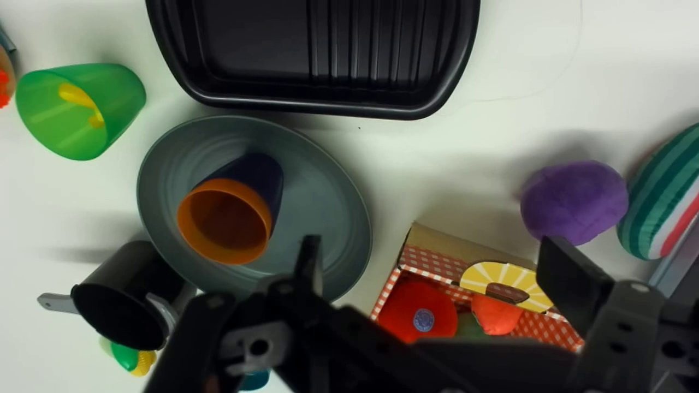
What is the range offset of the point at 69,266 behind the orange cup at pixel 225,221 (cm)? about 16.8 centimeters
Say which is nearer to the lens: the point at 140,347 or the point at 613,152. the point at 613,152
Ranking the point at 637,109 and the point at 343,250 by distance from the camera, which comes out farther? the point at 343,250
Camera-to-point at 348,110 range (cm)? about 34.4 centimeters
